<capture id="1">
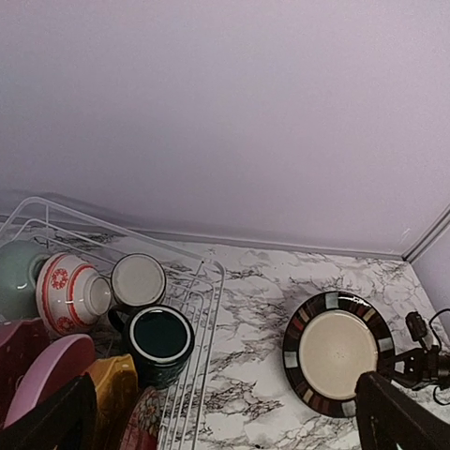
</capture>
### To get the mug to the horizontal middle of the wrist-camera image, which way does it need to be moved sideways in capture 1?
Right.

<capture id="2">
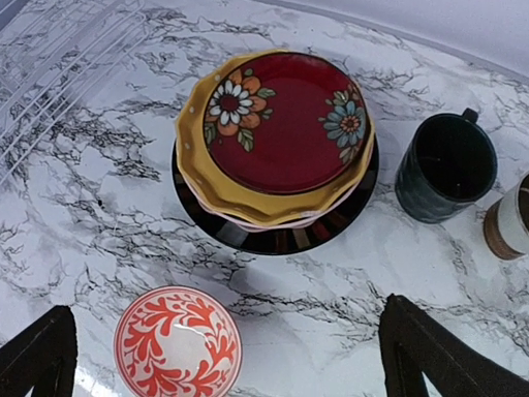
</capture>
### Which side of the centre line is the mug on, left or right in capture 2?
Right.

